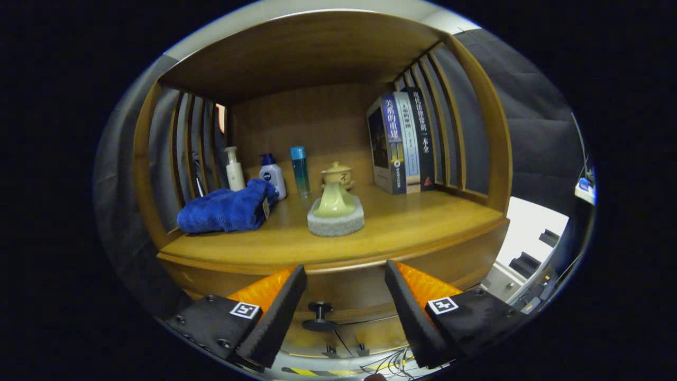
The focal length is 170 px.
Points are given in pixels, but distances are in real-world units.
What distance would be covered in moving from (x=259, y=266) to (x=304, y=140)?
1.385ft

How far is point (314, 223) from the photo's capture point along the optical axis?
0.687ft

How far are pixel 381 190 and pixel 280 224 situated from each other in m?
0.254

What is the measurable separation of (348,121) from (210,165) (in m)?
0.411

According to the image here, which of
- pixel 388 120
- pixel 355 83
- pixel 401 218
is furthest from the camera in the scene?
pixel 355 83

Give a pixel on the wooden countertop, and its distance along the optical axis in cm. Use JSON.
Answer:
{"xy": [423, 222], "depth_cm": 20.9}

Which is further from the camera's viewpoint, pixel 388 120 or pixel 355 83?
pixel 355 83

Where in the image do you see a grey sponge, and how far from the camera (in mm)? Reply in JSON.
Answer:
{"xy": [336, 211], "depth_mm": 213}

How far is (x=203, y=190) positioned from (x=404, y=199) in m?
0.448

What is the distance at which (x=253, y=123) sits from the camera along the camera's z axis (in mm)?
438

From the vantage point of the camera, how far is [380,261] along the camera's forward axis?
0.153m

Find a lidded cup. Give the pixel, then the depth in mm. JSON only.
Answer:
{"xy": [338, 174], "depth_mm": 421}

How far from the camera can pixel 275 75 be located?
305 millimetres

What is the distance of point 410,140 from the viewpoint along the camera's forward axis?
12.67 inches

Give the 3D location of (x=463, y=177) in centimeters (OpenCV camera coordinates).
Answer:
(21.6, -4.2, 25.8)

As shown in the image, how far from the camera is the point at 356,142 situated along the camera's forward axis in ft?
1.605

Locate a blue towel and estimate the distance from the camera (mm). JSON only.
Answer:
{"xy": [227, 209], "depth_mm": 220}

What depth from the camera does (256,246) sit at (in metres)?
0.191

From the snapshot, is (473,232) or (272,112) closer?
(473,232)

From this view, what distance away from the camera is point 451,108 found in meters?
0.225

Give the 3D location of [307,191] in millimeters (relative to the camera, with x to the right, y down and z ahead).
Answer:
(-95, -20, 447)
